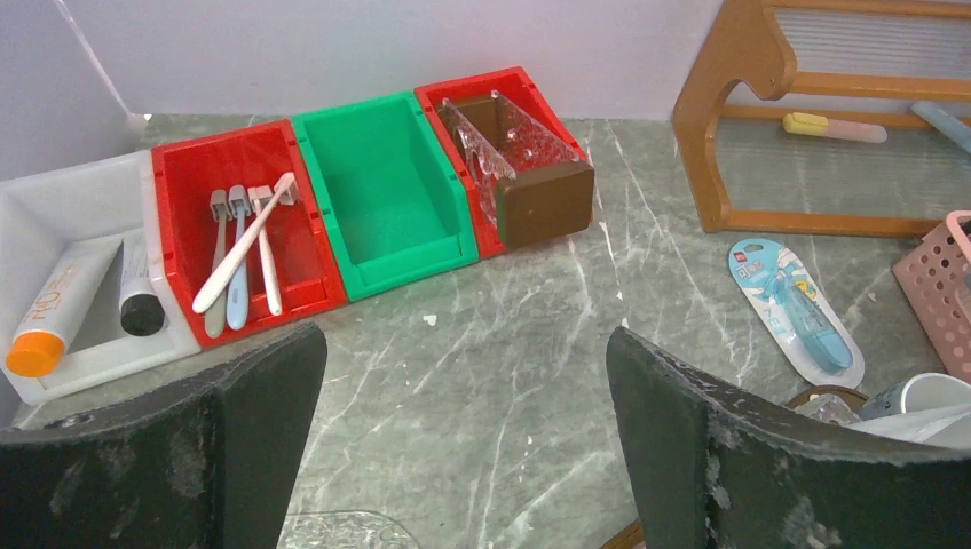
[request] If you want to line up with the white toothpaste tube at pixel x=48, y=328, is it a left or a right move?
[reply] left
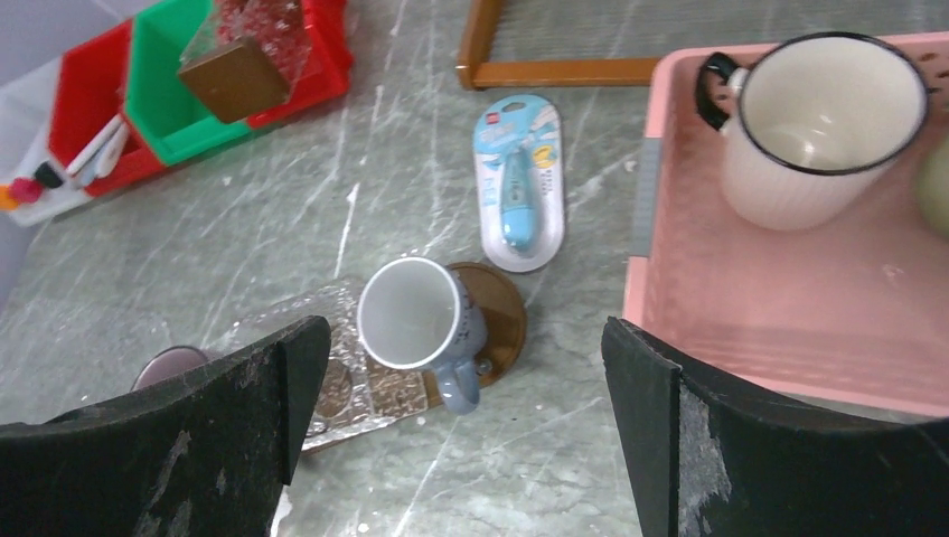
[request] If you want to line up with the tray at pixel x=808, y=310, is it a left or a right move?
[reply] right
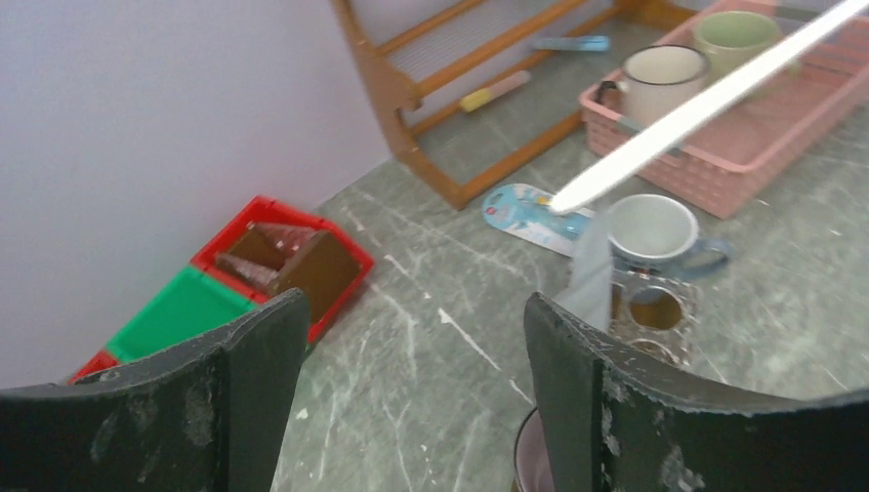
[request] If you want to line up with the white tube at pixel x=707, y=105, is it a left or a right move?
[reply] right
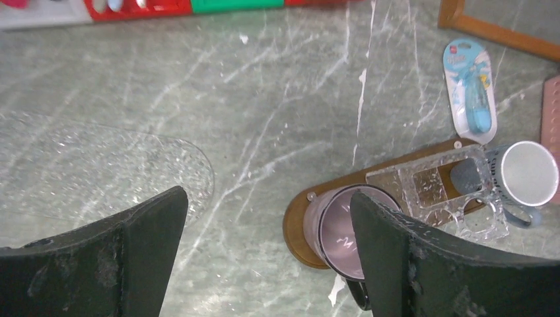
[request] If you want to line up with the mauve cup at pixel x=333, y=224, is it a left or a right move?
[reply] right
